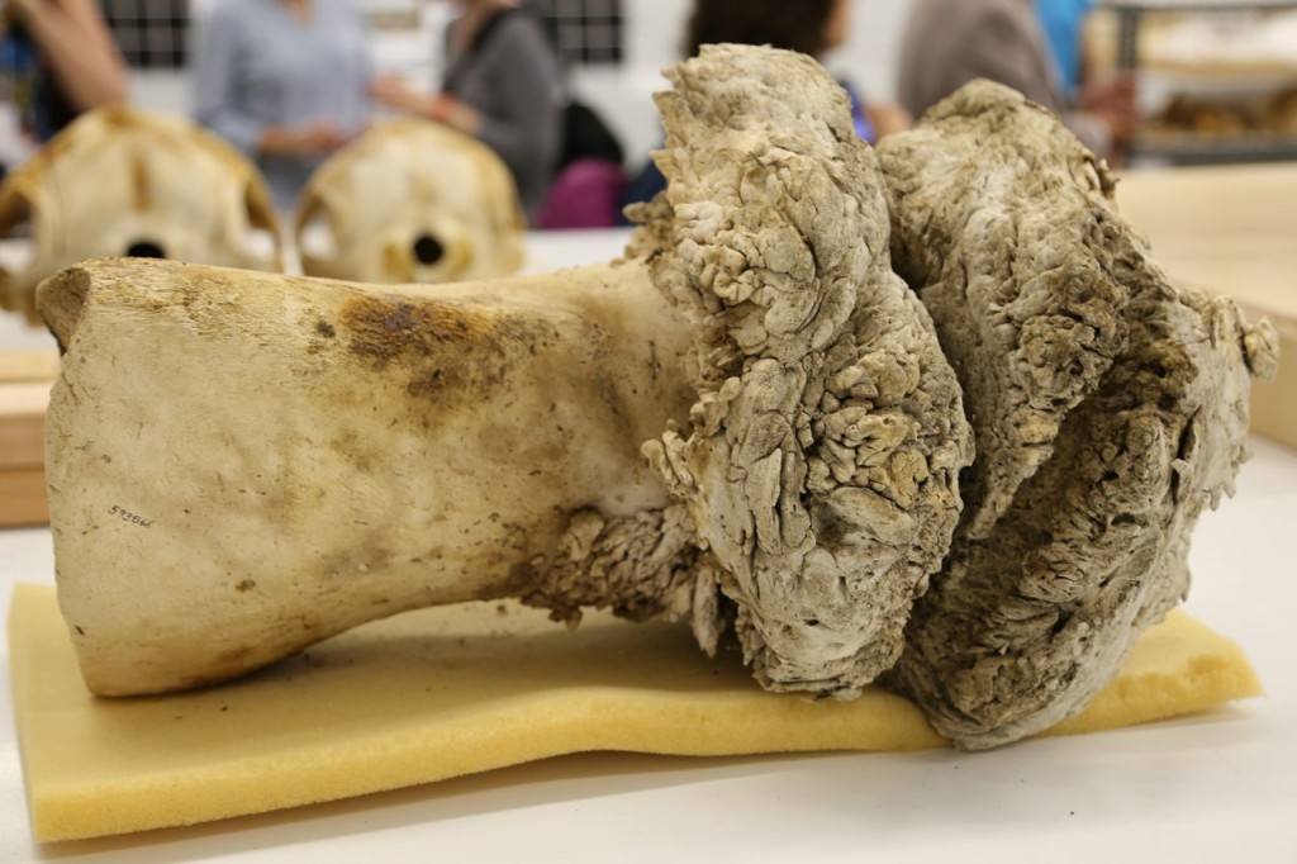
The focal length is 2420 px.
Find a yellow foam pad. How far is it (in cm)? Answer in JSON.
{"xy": [473, 712], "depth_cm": 81.2}
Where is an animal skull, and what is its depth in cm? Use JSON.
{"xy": [412, 209], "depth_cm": 149.1}
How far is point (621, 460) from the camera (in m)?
0.830
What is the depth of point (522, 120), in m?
2.018
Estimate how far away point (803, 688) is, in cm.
81.5
